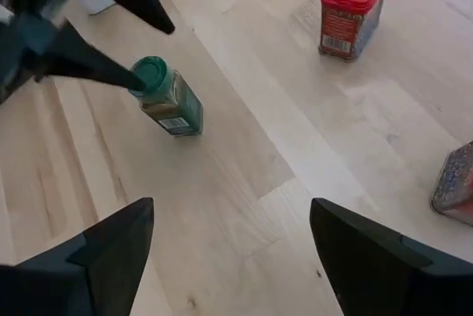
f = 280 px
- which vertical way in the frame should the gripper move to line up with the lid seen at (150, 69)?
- up
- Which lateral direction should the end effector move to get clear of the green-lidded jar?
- right
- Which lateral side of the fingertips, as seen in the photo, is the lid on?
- left
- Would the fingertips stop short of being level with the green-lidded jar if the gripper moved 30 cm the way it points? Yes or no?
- no
